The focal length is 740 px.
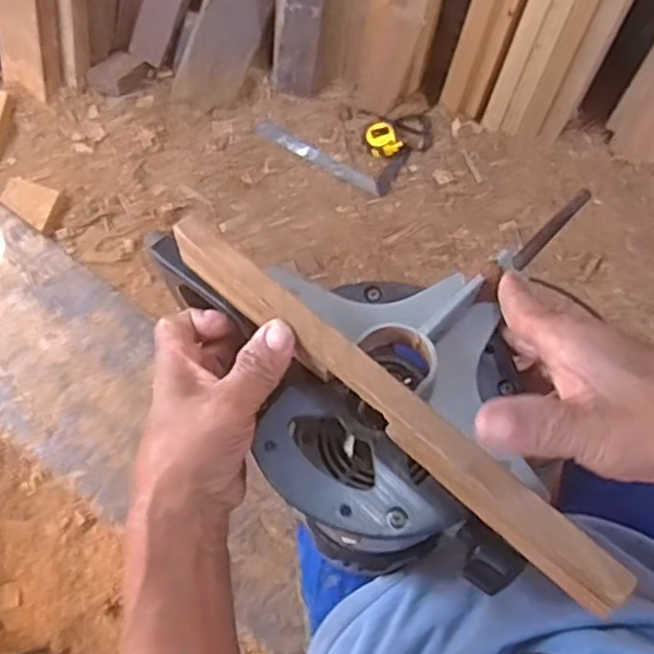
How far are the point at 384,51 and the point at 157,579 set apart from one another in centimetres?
123.5

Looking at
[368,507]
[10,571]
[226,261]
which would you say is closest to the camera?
[368,507]

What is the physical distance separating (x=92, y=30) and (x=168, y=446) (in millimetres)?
1294

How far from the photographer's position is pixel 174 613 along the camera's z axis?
38.5cm

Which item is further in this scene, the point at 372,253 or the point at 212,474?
the point at 372,253

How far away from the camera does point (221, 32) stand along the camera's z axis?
1427 millimetres

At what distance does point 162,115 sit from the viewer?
1.493 meters

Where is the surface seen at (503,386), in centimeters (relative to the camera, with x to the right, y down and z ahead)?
(10.0, 3.4, 41.8)

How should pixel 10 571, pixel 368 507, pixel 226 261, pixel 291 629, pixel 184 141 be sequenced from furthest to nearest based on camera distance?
pixel 184 141
pixel 10 571
pixel 291 629
pixel 226 261
pixel 368 507

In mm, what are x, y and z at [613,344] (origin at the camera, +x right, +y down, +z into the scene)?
(136, 8, 348)

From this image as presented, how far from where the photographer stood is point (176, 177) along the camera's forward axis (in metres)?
1.496

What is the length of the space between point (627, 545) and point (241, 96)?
1.246 metres

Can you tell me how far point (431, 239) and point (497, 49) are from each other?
0.366m

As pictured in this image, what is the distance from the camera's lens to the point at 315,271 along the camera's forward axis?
1.421 metres

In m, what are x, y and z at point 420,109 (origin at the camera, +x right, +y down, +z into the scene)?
(0.190, -0.440, 1.487)

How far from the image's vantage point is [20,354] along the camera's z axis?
762mm

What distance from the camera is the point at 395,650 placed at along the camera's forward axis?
0.513 meters

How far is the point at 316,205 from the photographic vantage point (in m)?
1.473

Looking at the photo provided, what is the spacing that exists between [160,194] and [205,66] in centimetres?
26.6

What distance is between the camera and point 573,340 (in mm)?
356

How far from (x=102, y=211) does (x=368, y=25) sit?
0.616 metres

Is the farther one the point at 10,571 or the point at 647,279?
the point at 647,279
